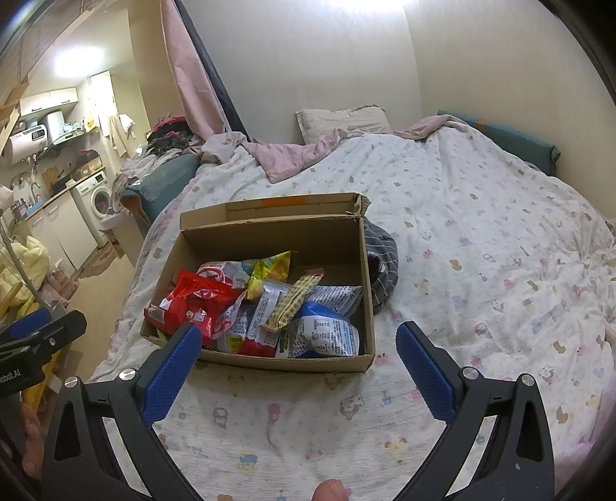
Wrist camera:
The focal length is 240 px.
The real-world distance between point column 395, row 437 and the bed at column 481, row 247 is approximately 37 centimetres.
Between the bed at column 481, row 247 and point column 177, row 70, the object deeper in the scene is point column 177, row 70.
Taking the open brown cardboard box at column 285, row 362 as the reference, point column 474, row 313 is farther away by 4 centimetres.
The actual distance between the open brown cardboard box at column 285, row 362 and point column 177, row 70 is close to 128 centimetres.
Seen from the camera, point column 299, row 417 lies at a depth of 23 centimetres.
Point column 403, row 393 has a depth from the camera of 22 centimetres.
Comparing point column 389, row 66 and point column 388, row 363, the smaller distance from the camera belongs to point column 388, row 363.
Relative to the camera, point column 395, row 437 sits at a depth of 18 centimetres.
